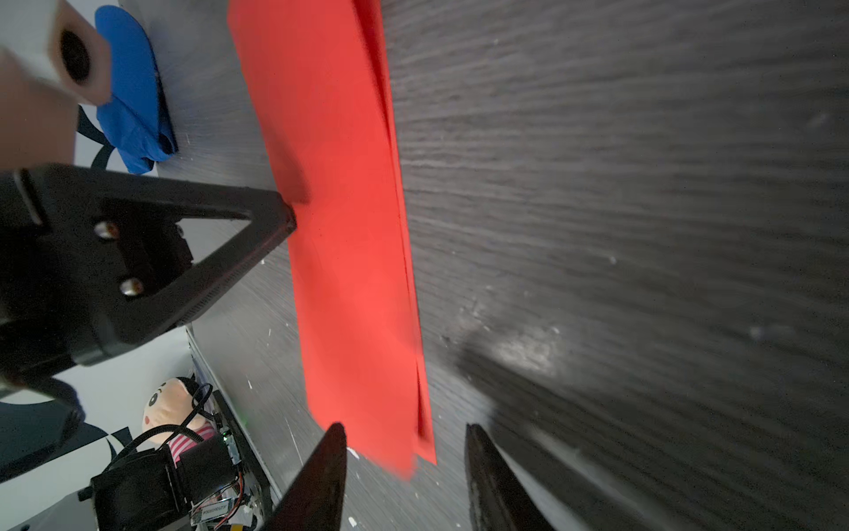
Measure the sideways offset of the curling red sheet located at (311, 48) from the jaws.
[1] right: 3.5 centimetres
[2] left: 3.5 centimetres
2
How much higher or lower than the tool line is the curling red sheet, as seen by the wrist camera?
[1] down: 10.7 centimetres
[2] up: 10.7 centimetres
2
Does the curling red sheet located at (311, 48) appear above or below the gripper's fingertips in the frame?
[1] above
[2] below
1
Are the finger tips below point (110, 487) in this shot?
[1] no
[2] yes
1
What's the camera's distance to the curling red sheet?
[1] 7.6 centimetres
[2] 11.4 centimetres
2
